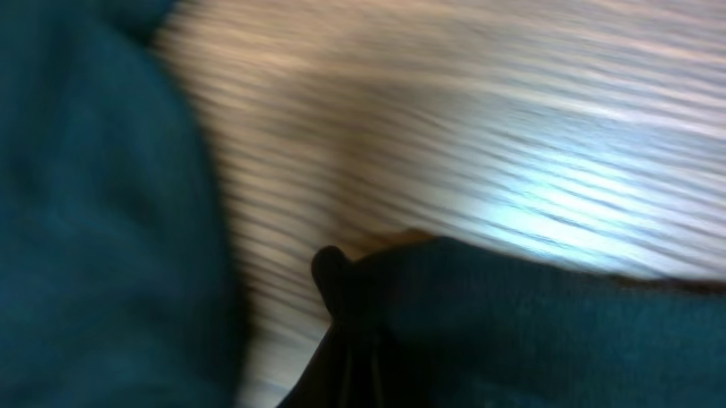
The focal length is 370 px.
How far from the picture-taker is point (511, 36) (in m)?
0.106

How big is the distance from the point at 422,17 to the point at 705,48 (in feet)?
0.250

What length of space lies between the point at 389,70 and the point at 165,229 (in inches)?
3.30

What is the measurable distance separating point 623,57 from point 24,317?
19.4cm

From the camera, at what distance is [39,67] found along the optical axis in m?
0.112

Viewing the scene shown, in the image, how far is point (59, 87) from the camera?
113 millimetres

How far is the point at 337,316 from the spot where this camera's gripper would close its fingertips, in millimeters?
15

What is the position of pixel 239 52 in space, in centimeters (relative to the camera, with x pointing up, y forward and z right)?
(4.9, 11.8, -4.0)

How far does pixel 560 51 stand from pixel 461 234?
59 mm

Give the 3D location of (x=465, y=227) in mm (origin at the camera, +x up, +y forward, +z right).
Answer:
(-6, 108, 30)

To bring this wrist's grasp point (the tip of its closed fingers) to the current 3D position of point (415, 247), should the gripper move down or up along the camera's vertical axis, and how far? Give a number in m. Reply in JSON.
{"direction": "up", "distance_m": 0.021}

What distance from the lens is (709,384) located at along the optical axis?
0.098 metres

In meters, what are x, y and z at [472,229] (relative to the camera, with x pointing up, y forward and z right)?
(-0.007, 0.107, 0.032)

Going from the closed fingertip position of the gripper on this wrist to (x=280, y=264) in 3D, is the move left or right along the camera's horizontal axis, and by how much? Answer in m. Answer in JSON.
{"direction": "left", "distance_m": 0.025}

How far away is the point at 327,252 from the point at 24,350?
10.0 centimetres

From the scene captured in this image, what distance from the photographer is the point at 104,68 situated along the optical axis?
4.38 inches

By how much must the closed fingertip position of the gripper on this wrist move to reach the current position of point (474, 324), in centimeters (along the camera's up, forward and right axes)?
(-0.1, 1.2, 3.3)

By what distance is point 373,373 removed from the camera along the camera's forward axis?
66 mm

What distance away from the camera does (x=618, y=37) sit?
0.101 m

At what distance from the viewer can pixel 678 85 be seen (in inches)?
3.88

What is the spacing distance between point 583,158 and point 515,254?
33 millimetres

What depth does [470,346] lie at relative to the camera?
0.355ft
